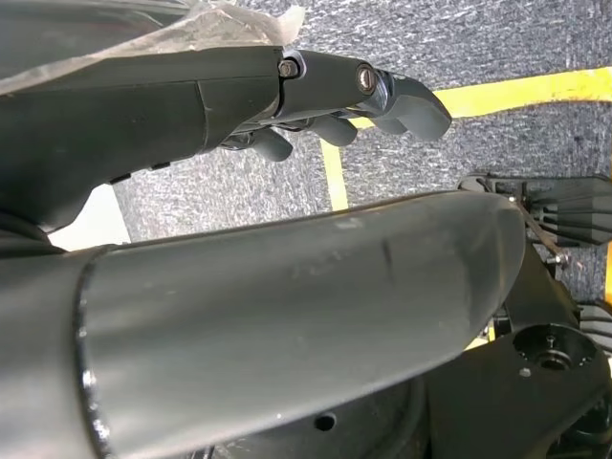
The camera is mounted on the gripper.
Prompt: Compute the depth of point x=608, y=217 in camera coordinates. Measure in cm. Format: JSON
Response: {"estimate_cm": 46.9}

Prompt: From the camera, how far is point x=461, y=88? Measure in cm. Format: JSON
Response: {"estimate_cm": 53.9}

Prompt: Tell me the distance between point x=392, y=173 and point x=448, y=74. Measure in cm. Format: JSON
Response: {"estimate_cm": 17.1}

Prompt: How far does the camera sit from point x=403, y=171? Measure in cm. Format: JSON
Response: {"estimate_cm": 63.9}

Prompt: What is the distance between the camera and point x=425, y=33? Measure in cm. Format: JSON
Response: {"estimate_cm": 54.7}

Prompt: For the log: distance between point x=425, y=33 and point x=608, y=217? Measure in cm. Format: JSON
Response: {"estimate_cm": 32.9}

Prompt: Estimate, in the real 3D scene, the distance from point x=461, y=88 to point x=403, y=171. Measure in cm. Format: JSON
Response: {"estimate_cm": 15.0}

